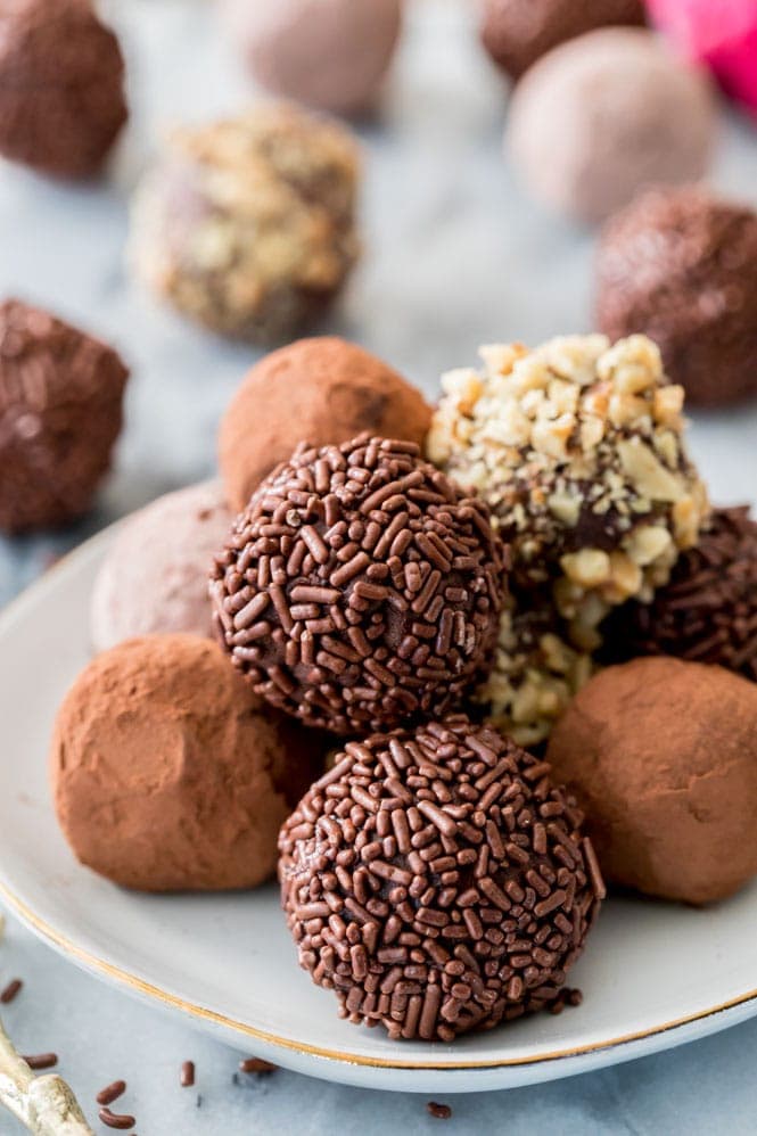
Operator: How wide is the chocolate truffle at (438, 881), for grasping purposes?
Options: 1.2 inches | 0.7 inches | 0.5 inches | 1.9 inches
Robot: 1.2 inches
